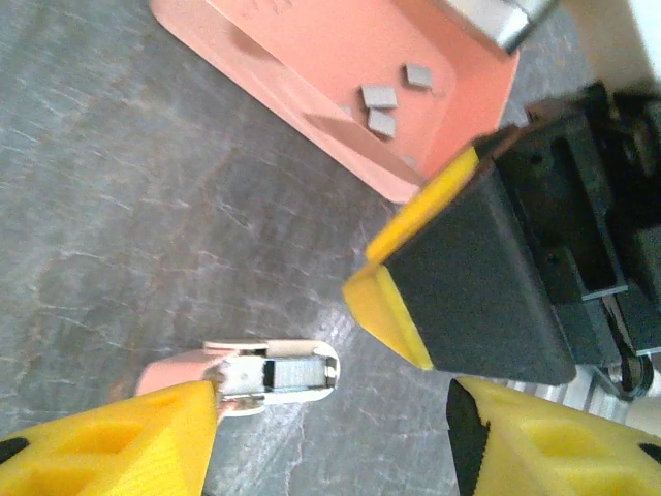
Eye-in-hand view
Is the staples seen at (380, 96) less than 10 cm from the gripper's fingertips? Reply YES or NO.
NO.
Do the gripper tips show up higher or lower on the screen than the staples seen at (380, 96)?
Lower.
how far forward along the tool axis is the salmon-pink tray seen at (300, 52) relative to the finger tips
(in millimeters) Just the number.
170
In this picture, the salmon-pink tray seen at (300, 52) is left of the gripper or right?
left
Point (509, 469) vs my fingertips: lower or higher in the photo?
Lower.
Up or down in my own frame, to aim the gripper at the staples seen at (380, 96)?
up
